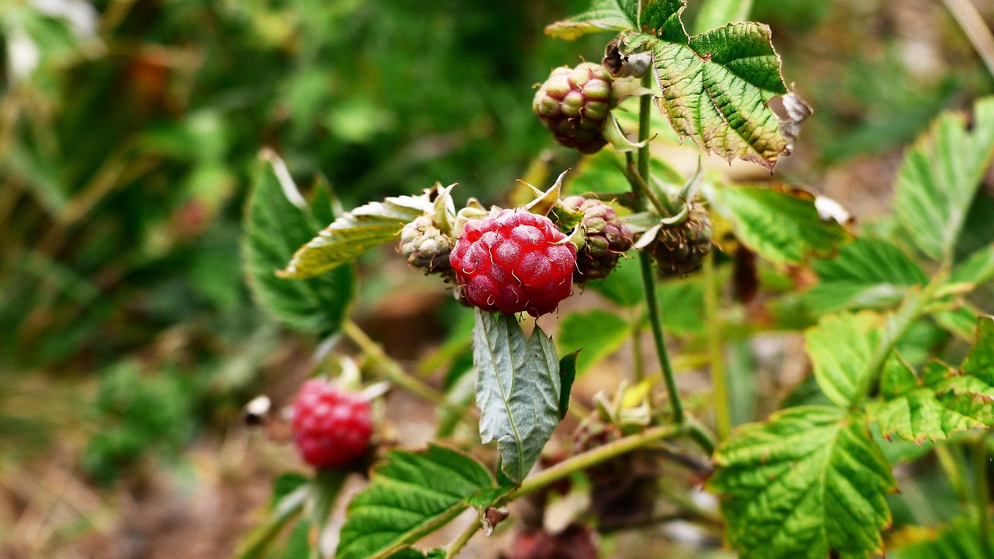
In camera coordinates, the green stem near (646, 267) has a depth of 13.5 centimetres.
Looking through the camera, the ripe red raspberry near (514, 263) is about 11.9 centimetres away.
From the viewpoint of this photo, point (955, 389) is 13.9 centimetres away.
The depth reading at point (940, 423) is 13.7 centimetres.
